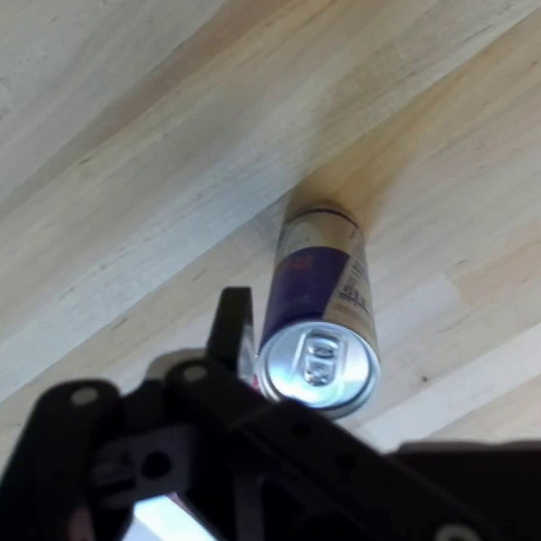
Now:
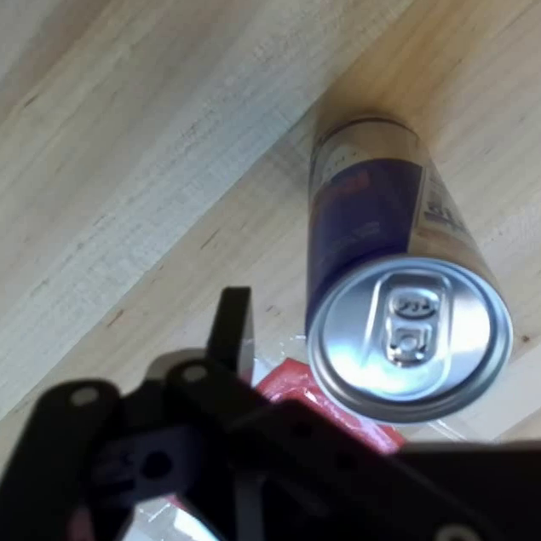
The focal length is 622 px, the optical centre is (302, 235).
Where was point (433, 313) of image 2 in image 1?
[334, 356]
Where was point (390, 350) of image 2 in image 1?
[307, 374]
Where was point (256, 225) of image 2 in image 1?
[236, 269]
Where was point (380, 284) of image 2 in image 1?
[304, 334]
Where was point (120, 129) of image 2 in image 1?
[147, 189]
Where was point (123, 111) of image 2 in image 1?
[151, 177]
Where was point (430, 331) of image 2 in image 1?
[331, 366]
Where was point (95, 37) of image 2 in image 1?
[140, 125]
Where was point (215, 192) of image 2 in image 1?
[209, 242]
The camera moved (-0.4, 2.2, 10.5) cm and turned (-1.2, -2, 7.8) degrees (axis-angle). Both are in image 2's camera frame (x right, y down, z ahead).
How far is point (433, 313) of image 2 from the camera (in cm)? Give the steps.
Match in image 1: (334, 356)
Lens distortion: small
With the camera's turn undone = (334, 356) rotated by (1.2, 2, -7.8) degrees = (371, 336)
Disparity in x = 371 - 433 = -62 px
Pixels from centre = 371 - 302 = 69 px
Depth = (focal length × move right - pixels from centre × move ahead) / disparity = (622 × (-0.4) - 69 × 10.5) / (-62) = (-248.8 - 724.5) / (-62) = -973.3 / (-62) = 15.7 cm
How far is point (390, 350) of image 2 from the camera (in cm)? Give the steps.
Match in image 1: (307, 374)
Lens distortion: small
With the camera's turn undone = (307, 374) rotated by (1.2, 2, -7.8) degrees = (346, 357)
Disparity in x = 346 - 390 = -44 px
Pixels from centre = 346 - 302 = 44 px
Depth = (focal length × move right - pixels from centre × move ahead) / disparity = (622 × (-0.4) - 44 × 10.5) / (-44) = (-248.8 - 462) / (-44) = -710.8 / (-44) = 16.2 cm
